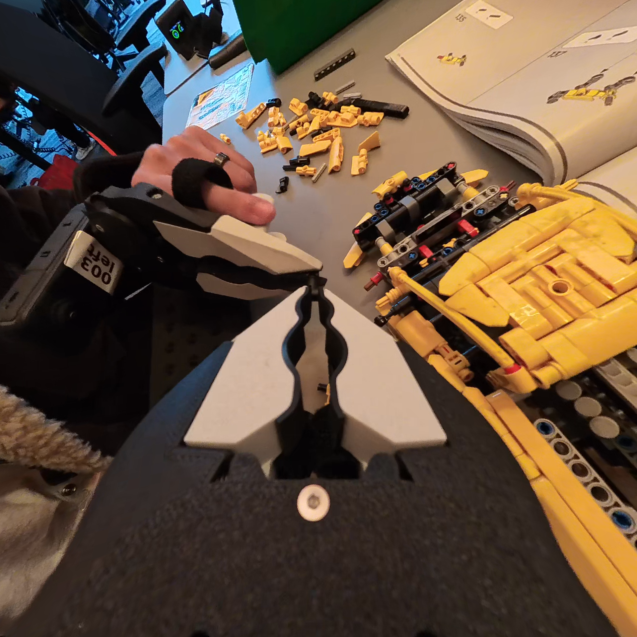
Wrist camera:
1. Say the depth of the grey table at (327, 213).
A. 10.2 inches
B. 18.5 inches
A
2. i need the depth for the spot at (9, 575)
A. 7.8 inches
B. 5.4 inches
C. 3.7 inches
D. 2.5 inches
A
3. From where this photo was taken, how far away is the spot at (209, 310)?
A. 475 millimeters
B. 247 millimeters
B
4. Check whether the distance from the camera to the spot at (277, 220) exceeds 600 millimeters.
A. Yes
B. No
B
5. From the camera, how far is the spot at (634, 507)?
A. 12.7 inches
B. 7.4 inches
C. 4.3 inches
C
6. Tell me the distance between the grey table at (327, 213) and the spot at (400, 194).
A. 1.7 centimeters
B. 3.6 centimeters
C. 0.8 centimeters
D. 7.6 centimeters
D
